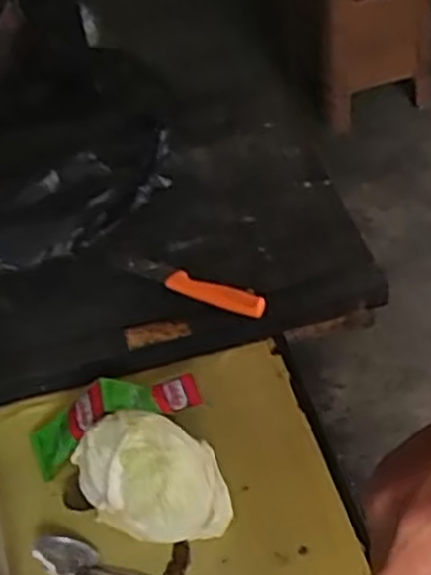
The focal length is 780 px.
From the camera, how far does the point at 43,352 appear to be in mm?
923

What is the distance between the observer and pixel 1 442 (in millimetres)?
875

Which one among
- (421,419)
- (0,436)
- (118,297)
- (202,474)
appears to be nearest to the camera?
(202,474)

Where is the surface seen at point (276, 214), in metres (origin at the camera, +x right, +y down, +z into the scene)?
(0.084, -0.097, 1.093)

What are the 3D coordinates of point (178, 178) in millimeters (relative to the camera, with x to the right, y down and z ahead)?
(-49, -151, 1185)

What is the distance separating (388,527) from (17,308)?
76.3 centimetres

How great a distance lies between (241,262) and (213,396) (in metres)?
0.237

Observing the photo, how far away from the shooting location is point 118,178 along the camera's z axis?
3.815ft

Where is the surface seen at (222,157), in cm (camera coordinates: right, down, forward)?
(1.5, -18.9, 123.3)

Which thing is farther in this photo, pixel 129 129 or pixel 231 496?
pixel 129 129

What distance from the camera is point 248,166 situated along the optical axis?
3.940ft

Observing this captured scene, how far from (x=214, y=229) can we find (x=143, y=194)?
0.388ft

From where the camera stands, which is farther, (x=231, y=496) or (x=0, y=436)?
(x=0, y=436)

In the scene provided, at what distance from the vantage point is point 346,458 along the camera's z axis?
5.909 feet

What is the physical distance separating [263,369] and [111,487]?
24.3cm

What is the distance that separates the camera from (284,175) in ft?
3.887

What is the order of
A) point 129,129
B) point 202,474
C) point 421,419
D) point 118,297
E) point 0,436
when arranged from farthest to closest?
point 421,419, point 129,129, point 118,297, point 0,436, point 202,474

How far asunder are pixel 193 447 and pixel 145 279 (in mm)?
328

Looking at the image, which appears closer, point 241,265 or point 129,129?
point 241,265

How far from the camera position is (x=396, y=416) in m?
1.881

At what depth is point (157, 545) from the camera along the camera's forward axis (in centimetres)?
69.9

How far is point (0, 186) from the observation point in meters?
1.105

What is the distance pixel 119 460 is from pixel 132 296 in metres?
0.307
